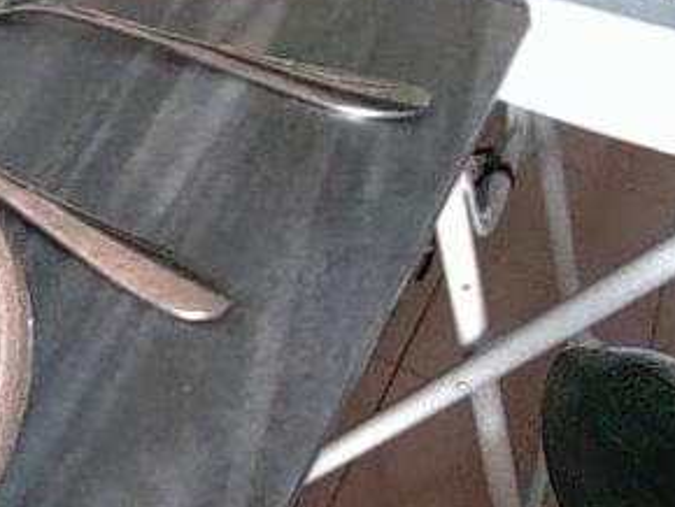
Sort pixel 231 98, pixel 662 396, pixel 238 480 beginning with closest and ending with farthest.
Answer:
pixel 662 396, pixel 238 480, pixel 231 98

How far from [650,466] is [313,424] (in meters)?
0.112

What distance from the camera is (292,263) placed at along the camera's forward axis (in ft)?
0.732

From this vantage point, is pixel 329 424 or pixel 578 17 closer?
pixel 329 424

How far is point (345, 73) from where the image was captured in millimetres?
287

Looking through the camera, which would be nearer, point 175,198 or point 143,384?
point 143,384

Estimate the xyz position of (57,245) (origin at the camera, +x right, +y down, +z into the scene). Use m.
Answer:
(-0.065, -0.002, 0.210)

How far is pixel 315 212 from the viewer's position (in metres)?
0.238

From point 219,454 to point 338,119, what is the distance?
0.121 m

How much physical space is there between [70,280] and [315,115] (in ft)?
0.315

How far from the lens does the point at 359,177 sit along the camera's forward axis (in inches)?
9.93

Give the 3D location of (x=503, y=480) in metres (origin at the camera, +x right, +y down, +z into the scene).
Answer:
(0.134, 0.187, 0.794)

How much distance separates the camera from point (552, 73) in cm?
36.2

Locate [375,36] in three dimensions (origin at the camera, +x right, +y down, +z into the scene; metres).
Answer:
(0.011, -0.069, 0.309)

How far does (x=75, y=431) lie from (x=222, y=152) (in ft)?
0.322

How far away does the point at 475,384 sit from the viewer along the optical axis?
0.709 meters

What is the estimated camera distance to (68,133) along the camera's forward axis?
0.243m

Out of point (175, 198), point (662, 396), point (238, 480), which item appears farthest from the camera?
point (175, 198)

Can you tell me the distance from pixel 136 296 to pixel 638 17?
0.730 feet

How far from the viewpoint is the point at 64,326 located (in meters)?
0.193

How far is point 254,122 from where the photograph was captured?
0.859 feet

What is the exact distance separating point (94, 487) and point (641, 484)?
0.361 feet

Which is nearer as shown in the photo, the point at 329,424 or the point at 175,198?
the point at 329,424
